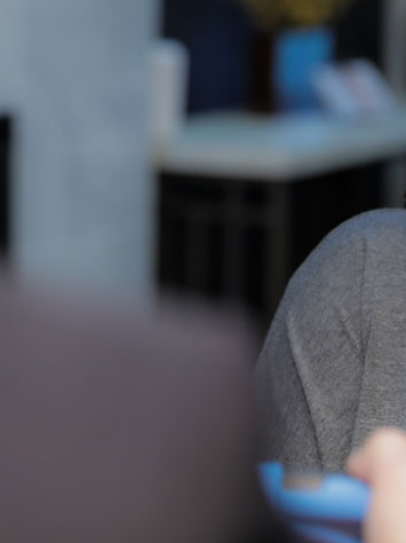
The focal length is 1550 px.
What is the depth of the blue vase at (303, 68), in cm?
494.9
